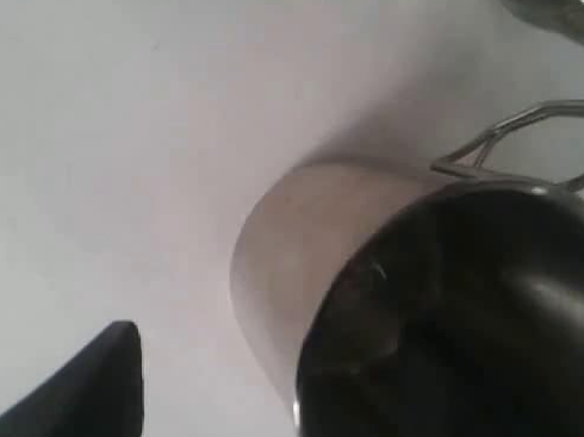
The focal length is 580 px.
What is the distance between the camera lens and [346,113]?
182 mm

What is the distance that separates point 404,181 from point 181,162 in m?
0.07

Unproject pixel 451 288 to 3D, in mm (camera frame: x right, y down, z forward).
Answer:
(50, 22, 190)

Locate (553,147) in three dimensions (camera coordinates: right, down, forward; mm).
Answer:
(90, -25, 208)

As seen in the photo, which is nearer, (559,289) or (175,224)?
(559,289)

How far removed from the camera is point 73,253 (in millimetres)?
163

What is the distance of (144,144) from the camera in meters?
0.16

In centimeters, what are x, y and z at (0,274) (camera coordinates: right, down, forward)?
(-8.0, 1.5, 15.8)

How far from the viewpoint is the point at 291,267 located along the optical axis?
13.1cm

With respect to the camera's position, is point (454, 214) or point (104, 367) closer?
point (104, 367)

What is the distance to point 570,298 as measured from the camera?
149 mm

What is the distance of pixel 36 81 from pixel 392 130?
106 millimetres

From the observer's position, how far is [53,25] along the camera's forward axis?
15.1 centimetres

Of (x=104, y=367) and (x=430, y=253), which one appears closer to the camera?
(x=104, y=367)

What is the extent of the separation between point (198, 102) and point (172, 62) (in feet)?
0.04

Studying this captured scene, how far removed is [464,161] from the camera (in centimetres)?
19.8

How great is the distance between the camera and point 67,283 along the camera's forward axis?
164 mm

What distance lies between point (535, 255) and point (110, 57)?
123 mm

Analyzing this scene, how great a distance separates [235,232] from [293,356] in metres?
0.07

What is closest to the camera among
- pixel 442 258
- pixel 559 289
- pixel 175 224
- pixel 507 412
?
pixel 507 412

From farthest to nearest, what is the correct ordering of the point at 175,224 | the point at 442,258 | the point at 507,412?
the point at 442,258 > the point at 175,224 > the point at 507,412

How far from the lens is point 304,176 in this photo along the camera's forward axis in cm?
16.9

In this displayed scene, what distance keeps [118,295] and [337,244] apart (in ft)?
0.26
